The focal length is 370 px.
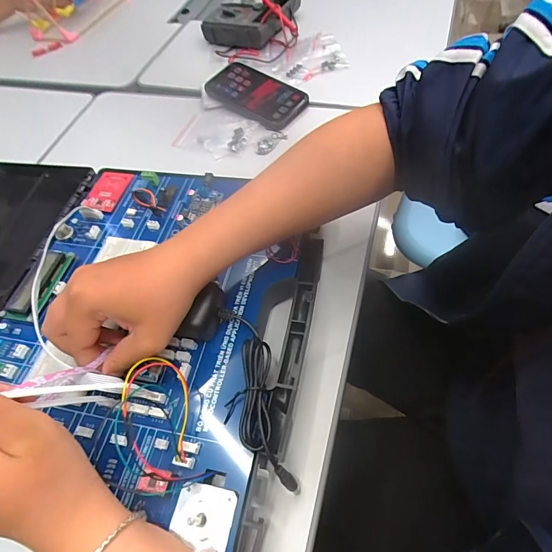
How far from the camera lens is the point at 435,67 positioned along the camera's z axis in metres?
0.253

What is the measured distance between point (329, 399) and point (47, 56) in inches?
32.46

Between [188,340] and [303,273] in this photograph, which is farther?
[303,273]

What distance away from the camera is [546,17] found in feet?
0.688

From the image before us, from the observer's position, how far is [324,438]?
0.308 meters

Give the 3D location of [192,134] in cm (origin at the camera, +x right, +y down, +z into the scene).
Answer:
(-12.0, -20.5, 54.1)

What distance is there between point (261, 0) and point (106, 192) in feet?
1.495

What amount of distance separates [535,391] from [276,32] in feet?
2.175

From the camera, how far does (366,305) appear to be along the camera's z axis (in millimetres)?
522

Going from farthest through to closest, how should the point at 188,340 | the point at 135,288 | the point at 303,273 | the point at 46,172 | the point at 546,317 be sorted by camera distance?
the point at 46,172 → the point at 303,273 → the point at 188,340 → the point at 135,288 → the point at 546,317

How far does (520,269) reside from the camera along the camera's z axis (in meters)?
0.197

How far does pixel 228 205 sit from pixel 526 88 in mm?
207

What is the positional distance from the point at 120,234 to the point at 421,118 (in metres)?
0.317

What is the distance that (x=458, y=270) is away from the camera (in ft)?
1.276

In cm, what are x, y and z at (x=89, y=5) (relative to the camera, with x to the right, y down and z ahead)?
(-38.5, -56.1, 79.1)

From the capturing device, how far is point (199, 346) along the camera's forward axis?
0.320 meters

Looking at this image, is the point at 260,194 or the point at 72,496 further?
the point at 260,194

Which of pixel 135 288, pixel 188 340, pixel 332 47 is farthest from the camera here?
pixel 332 47

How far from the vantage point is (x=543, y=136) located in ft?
0.673

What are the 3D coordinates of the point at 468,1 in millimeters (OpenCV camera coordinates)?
(758, -1080, 1453)

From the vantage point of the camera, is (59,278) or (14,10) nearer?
(59,278)

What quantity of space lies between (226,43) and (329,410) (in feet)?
2.035

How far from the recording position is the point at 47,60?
0.733 m
